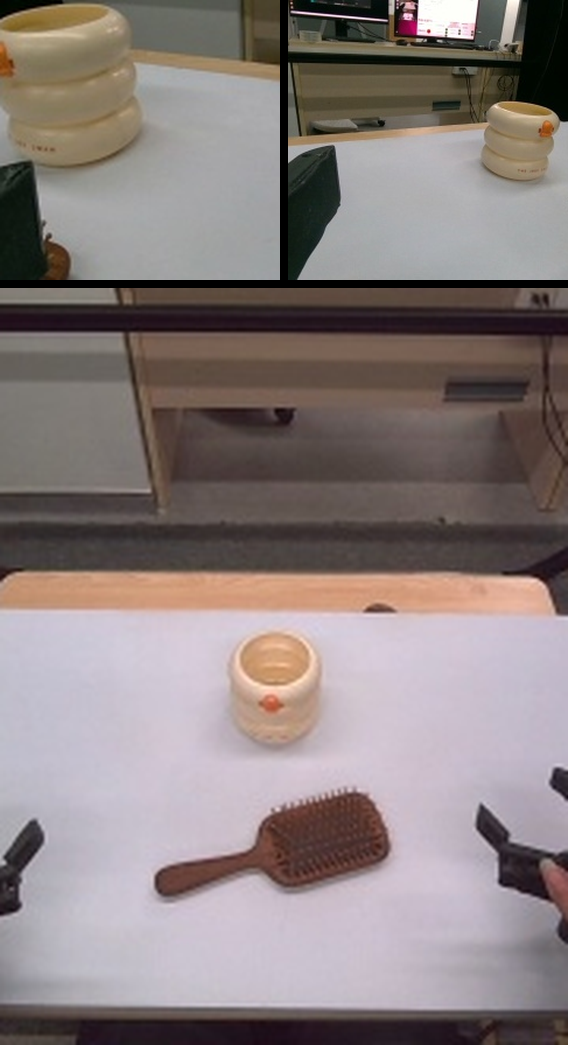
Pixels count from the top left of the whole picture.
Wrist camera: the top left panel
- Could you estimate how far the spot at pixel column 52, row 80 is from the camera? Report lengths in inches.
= 12.5
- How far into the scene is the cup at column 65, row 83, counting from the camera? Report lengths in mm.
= 320
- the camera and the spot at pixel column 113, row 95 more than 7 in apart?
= yes
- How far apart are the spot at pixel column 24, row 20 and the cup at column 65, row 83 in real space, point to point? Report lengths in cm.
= 7.7
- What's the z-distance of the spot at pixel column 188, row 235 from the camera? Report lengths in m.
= 0.264
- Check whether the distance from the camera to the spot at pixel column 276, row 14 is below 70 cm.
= no
